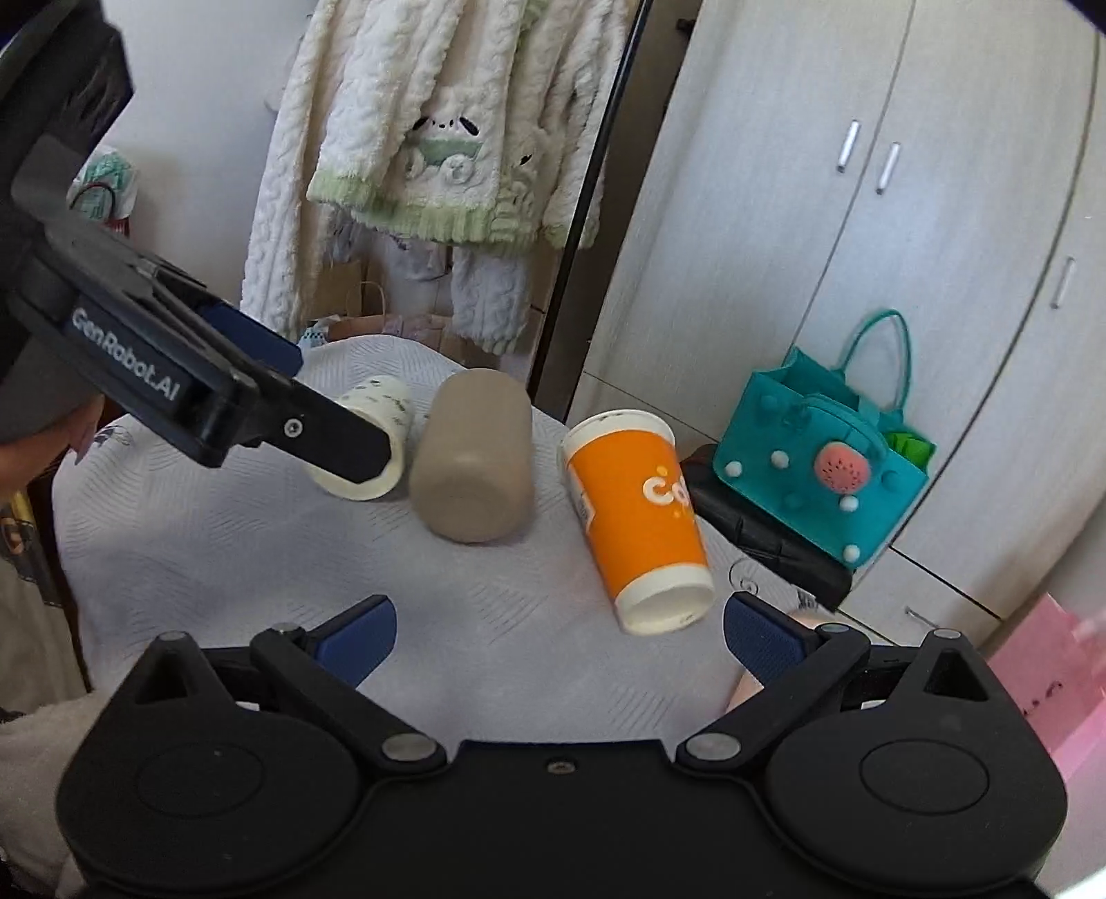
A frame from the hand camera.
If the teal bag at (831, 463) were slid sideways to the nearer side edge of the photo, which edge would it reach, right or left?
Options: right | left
right
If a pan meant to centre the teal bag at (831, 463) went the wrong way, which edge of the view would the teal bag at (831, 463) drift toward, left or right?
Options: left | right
right
